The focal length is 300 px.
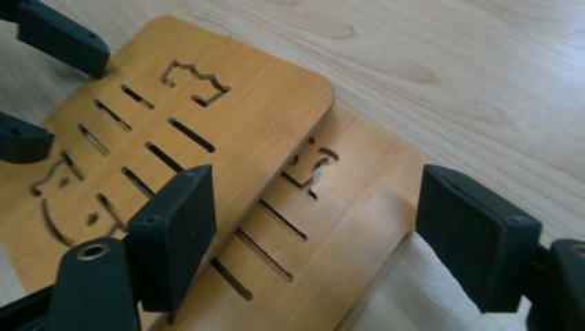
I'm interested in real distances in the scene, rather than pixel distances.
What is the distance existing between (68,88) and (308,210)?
16.8 cm

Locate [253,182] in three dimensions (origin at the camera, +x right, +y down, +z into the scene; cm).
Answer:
(-1.6, 0.7, 12.4)

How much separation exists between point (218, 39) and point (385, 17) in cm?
9.2

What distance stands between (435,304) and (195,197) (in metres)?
0.095

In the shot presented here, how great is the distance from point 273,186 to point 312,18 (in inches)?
4.13

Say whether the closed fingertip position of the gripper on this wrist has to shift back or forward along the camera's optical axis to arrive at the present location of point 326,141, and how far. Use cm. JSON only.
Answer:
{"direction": "forward", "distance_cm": 2.0}

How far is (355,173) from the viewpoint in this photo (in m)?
0.125

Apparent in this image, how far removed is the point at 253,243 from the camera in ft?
0.407

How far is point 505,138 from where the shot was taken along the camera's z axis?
0.129 metres

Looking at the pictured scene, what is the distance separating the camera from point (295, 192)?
12.6 centimetres

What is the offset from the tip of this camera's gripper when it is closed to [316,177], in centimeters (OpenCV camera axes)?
(0.2, -0.1, 1.5)

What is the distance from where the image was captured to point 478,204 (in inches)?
2.76

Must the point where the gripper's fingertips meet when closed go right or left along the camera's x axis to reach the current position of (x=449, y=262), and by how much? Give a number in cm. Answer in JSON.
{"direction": "right", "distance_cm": 3.4}

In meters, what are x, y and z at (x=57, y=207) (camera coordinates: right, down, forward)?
(-0.111, 0.020, 0.141)

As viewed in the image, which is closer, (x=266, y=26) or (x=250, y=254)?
(x=250, y=254)

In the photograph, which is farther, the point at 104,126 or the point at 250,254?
the point at 104,126

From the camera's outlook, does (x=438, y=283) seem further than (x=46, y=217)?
No

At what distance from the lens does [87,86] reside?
0.171 m

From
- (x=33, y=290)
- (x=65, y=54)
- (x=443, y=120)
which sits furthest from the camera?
(x=65, y=54)

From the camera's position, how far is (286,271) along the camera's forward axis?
0.376ft

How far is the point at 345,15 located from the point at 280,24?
0.037 metres

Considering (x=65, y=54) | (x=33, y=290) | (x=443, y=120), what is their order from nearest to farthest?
(x=33, y=290)
(x=443, y=120)
(x=65, y=54)

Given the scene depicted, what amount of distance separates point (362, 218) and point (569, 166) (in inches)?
3.44

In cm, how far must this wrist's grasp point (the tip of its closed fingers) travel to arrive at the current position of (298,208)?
1.7

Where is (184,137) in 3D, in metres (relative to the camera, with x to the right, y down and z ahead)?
(-0.050, -0.013, 0.139)

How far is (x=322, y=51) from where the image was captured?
16.2 cm

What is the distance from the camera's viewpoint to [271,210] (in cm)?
12.5
